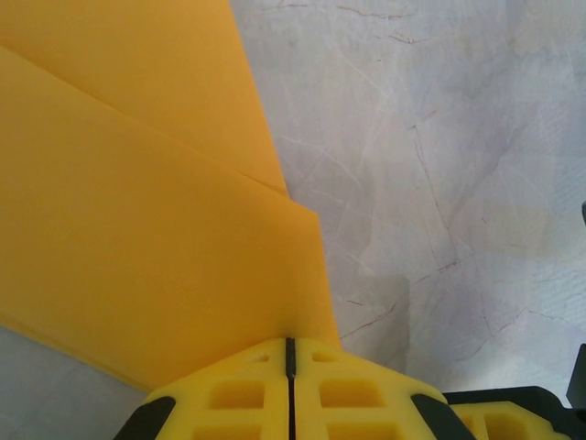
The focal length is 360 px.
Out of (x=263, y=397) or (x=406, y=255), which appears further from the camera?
(x=406, y=255)

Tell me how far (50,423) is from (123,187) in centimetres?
4.6

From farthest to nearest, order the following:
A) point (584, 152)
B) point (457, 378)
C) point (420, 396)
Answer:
point (584, 152), point (457, 378), point (420, 396)

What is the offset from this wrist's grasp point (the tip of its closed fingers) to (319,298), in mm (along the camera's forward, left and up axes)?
(4, -8, 15)

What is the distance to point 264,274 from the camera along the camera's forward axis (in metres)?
0.09

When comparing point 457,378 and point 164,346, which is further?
point 457,378

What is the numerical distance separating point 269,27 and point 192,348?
72mm

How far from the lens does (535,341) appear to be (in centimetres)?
20.1

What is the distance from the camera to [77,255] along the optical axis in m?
0.06

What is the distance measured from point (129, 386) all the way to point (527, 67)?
0.17m

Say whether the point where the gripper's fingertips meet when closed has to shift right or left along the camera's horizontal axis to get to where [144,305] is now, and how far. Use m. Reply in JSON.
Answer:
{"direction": "left", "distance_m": 0.029}

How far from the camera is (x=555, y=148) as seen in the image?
0.17 meters

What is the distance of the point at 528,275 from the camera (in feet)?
0.59

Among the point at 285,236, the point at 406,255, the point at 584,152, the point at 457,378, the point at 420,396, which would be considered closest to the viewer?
the point at 420,396

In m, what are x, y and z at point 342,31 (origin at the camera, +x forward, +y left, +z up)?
(0.088, -0.014, 0.047)

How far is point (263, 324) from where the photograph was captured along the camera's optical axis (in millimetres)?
87

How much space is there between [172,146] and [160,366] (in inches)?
1.80

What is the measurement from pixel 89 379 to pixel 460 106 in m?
0.13

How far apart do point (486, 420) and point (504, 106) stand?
4.38 inches

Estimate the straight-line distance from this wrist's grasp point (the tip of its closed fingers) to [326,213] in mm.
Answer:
39

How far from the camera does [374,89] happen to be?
0.318ft

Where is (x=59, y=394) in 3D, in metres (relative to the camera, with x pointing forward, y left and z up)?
(0.065, 0.042, -0.032)

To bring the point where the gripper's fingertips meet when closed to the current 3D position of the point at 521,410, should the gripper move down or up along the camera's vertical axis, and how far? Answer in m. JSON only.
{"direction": "down", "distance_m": 0.021}

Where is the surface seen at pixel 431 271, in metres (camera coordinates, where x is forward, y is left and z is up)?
(0.129, -0.052, -0.018)

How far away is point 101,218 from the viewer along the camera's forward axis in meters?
0.06

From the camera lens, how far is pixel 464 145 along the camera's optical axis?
12.6cm

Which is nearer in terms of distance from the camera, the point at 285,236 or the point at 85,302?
the point at 85,302
